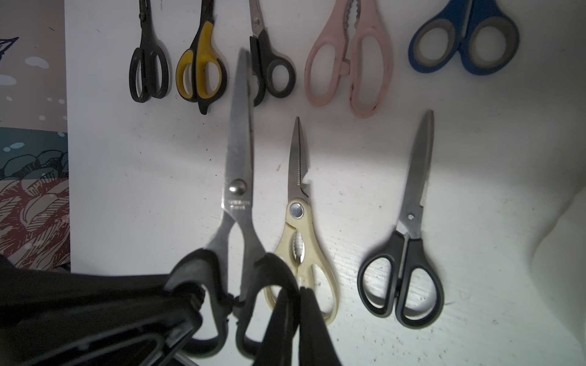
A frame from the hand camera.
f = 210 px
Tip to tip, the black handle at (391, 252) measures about 0.06 metres.
